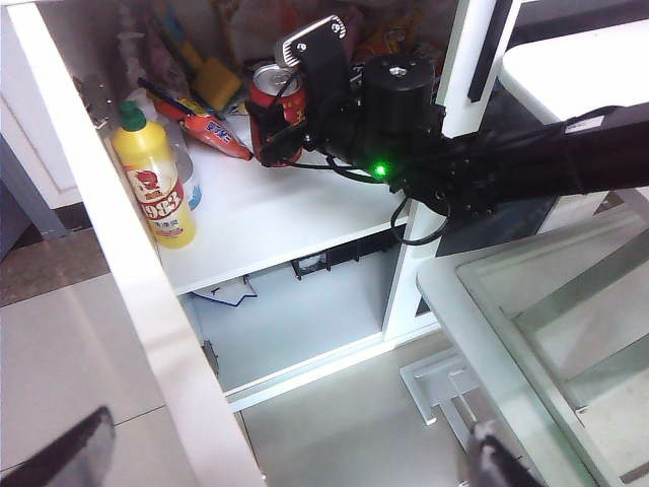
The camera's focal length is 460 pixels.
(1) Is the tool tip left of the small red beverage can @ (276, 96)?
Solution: No
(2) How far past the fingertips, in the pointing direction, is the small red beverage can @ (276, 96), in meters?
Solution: Roughly 0.436 meters
